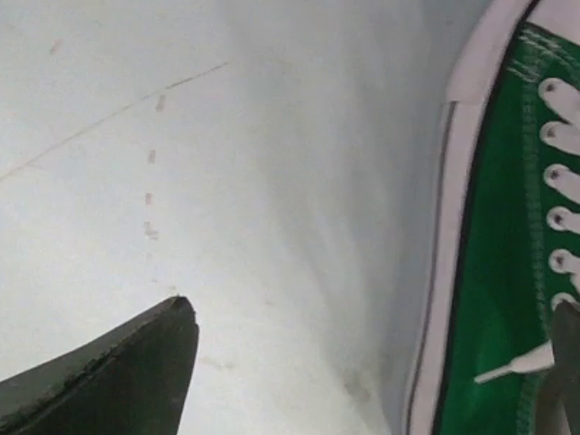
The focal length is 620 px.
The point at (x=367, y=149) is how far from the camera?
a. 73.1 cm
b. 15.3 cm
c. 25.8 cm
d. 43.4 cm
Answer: c
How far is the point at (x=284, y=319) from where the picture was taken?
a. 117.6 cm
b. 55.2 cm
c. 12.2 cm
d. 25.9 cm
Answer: d
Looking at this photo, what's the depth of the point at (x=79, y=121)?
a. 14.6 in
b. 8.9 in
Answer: b
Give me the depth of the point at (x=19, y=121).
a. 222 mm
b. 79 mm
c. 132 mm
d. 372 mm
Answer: a
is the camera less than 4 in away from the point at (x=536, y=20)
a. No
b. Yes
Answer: a
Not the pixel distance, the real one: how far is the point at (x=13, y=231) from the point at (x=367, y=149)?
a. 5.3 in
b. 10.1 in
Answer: a
